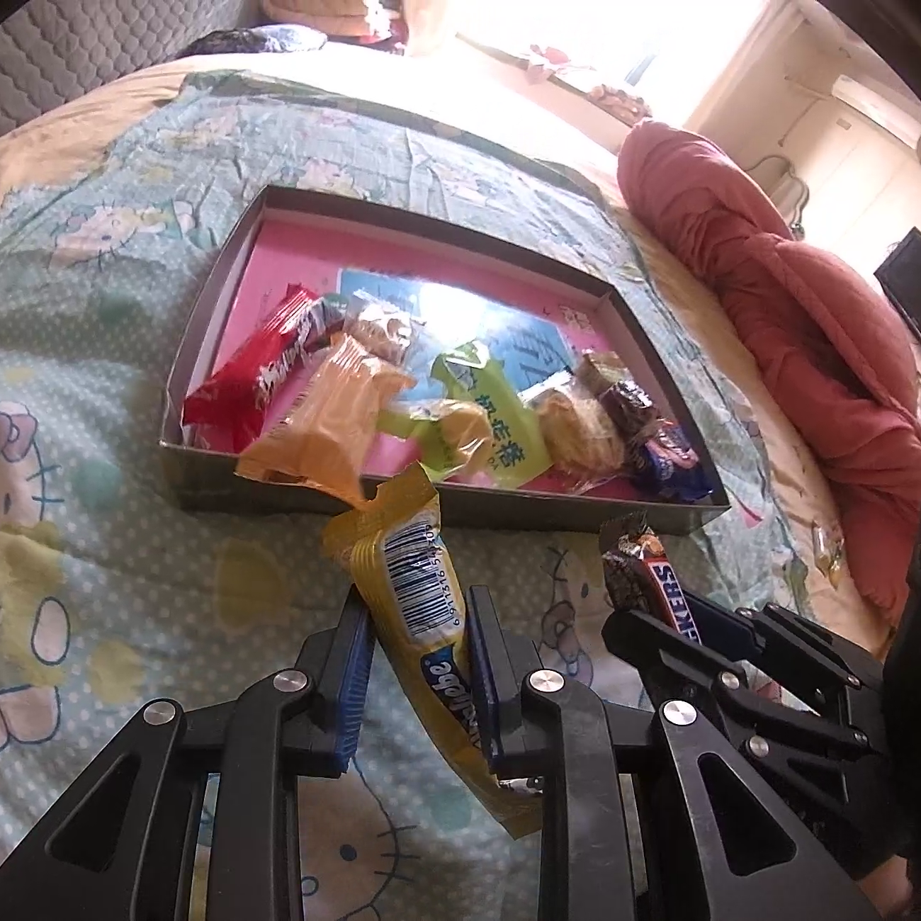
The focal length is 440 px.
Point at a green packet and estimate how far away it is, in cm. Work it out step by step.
Location: (469, 372)
Endpoints: (455, 348), (532, 479)
Size in the image = √((532 − 455)² + (479 − 348)²) = 152 px
Actual size ≈ 7.5 cm
Depth = focal length × actual size / size in the image = 440 × 7.5 / 152 = 21.7 cm
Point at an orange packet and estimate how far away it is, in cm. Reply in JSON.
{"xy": [324, 439], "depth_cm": 12.4}
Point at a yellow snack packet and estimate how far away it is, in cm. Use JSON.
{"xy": [390, 548], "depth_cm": 10.7}
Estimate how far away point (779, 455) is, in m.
0.41
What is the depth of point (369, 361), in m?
0.15
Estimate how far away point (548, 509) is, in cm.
18.0
